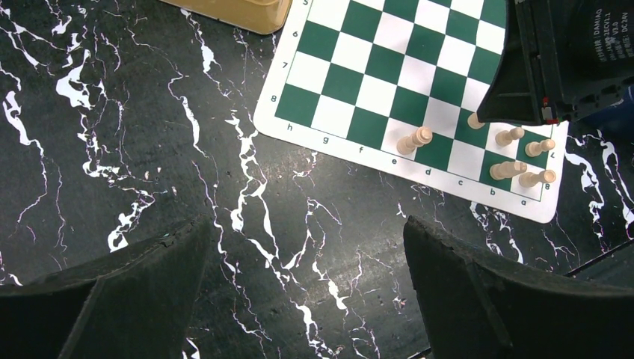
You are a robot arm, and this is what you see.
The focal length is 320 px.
Of the small round-headed tan pawn at <419, 138> and the tan box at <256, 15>, the one closer to the gripper's fingertips is the small round-headed tan pawn.
Right now, the board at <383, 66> is 248 mm from the gripper tips.
